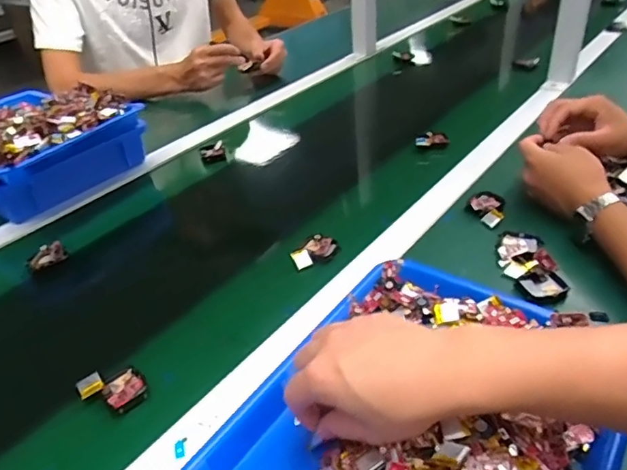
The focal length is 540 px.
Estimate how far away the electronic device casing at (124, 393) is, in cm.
47.7
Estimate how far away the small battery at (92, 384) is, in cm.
47.7
